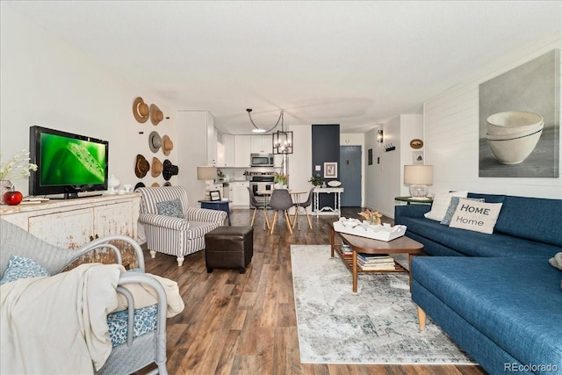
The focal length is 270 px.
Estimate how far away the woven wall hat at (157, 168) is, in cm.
500.8
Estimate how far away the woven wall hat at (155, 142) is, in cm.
496.9
